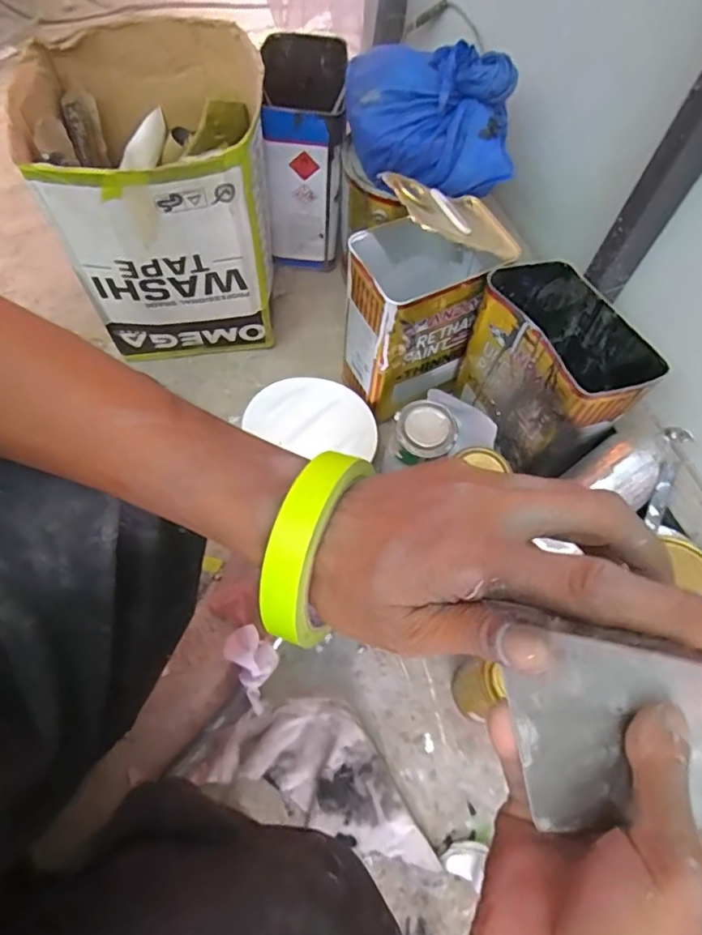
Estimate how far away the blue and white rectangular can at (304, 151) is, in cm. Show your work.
Edge pixels: (302, 33), (302, 266)
Actual span: about 33.5 cm
Span in the image = 266 - 33 = 233 px
Focal length: about 570 px
Distance from the camera = focal length * actual span / span in the image = 570 * 33.5 / 233 = 82.0 cm
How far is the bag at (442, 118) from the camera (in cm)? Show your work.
Edge pixels: (345, 87), (516, 87)
Actual span: about 19.0 cm
Span in the image = 516 - 345 = 171 px
Distance from the camera = focal length * actual span / span in the image = 570 * 19.0 / 171 = 63.3 cm
